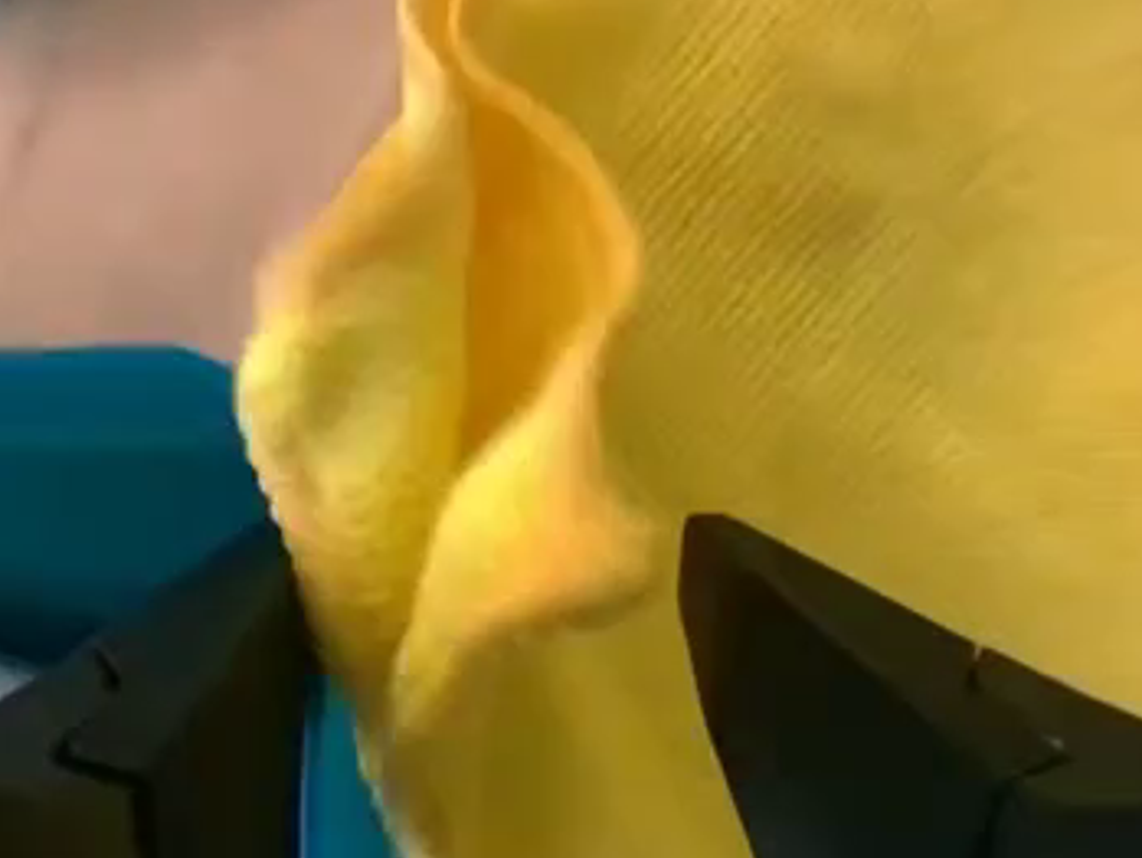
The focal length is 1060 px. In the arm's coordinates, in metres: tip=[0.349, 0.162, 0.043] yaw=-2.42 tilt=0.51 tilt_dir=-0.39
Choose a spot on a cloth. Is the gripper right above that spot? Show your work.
Cloth: pixel (885, 227)
Where the gripper would land: (515, 567)
Offset right in the picture ≈ 0.045 m
Offset up in the picture ≈ 0.043 m
Picture right, in the arm's axes = (cos(yaw), sin(yaw)) = (cos(-2.42), sin(-2.42)) = (-0.751, -0.661)
Picture up, in the arm's axes = (-sin(yaw), cos(yaw)) = (0.661, -0.751)
Move = offset right × picture right + offset up × picture up = 0.045 × (-0.751, -0.661) + 0.043 × (0.661, -0.751) = (-0.005, -0.062) m
New position = tip + move = (0.349, 0.162) + (-0.005, -0.062) = (0.344, 0.100) m
Length of the move = √((-0.005)² + (-0.062)²) = 0.062 m
Lined up (within 0.02 m)? 0.062 ≥ 0.02, so no
